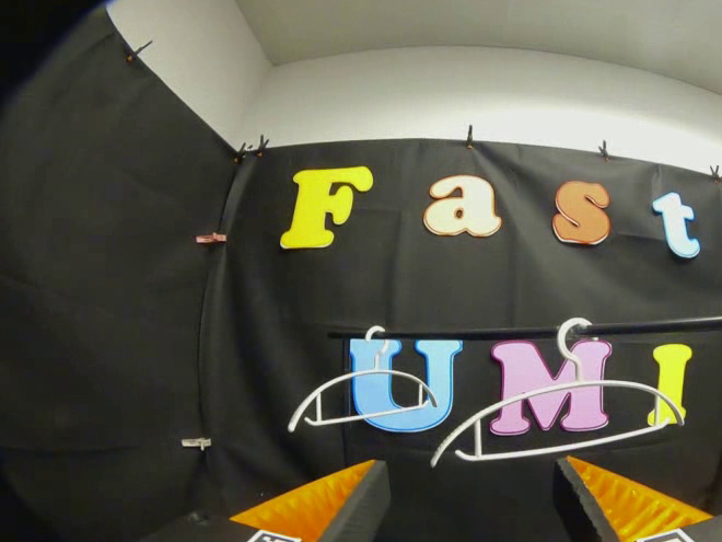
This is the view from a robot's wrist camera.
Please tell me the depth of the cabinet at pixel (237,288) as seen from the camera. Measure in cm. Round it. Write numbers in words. not in the image
Camera distance of the dark rail at pixel (648,326), in cm? Round it. Write numbers in words. thirty-one centimetres
